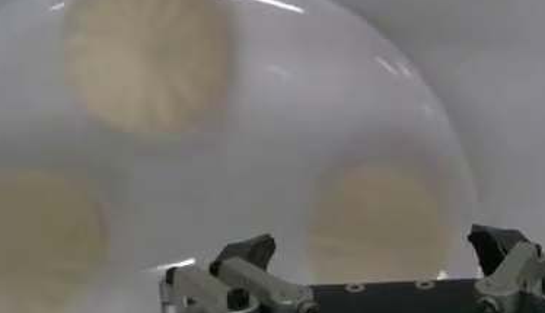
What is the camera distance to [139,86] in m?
0.27

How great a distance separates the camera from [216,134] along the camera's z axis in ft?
0.89

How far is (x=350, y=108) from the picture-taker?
27.4cm

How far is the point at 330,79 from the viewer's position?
27.3 cm

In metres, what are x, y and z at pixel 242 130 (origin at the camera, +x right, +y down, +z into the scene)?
(-0.015, -0.015, 0.273)

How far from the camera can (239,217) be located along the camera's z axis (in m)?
0.27

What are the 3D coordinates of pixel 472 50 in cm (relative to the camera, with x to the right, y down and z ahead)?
(12.4, -6.6, 28.1)

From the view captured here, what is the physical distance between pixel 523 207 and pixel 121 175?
0.770ft

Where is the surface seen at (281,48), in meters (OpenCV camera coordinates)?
(0.006, -0.060, 0.270)

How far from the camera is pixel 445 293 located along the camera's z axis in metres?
0.15

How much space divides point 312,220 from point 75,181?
126 mm

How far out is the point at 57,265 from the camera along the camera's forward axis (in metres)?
0.27

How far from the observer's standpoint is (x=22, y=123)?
264mm

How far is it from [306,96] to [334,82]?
0.059ft

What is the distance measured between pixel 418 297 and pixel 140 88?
0.18 m

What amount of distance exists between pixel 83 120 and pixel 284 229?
4.72 inches

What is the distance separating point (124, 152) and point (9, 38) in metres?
0.08

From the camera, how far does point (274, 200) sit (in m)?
0.27
